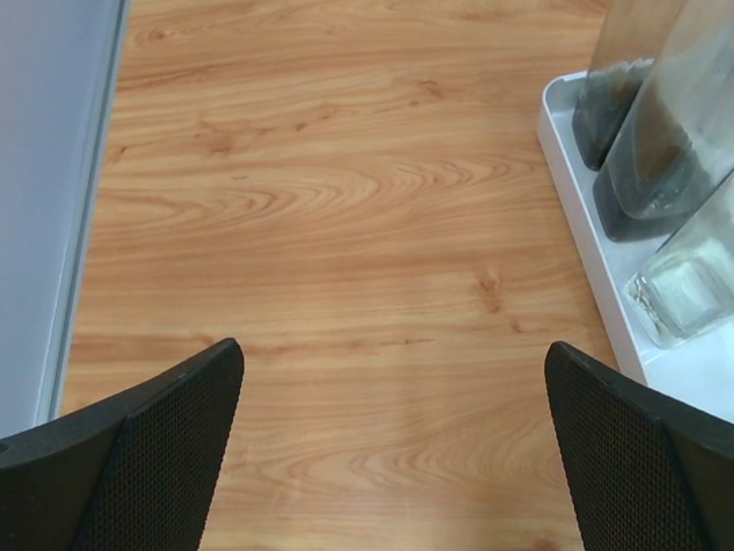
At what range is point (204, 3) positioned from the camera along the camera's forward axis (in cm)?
51.2

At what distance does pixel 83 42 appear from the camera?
546mm

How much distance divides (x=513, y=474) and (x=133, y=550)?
11.38 inches

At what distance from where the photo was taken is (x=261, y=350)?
1.281ft

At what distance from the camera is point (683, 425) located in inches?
3.31

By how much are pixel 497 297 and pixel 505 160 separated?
0.11 metres

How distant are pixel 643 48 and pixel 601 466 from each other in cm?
25.4

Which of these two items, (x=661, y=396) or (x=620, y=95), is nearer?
(x=661, y=396)

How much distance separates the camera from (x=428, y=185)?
0.41 meters

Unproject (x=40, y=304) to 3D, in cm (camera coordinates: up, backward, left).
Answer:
(-2.5, -47.2, 28.4)

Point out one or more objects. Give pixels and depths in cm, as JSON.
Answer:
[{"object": "tall bottles", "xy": [714, 130], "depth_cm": 24.2}]

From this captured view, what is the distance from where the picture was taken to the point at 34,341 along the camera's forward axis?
0.46m

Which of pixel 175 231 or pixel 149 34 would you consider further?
pixel 149 34

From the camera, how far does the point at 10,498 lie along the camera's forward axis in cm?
6.2

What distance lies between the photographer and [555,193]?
1.280ft

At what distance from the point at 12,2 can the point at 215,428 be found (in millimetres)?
501

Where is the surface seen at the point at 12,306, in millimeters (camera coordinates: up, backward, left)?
(-25, -445, 289)

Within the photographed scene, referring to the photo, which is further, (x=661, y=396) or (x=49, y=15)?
(x=49, y=15)
